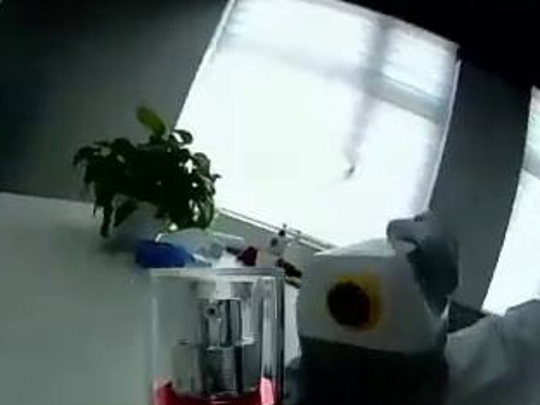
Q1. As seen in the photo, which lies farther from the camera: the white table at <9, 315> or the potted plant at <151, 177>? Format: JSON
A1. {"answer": "potted plant"}

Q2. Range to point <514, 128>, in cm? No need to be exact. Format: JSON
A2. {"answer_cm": 229}

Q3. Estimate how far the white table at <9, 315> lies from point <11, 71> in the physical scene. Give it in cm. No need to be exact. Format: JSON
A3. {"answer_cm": 350}

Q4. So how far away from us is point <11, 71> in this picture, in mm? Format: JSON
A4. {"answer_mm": 2685}

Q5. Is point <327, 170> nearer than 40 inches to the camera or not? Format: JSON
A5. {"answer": false}

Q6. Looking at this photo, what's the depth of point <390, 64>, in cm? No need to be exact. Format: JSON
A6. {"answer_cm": 247}

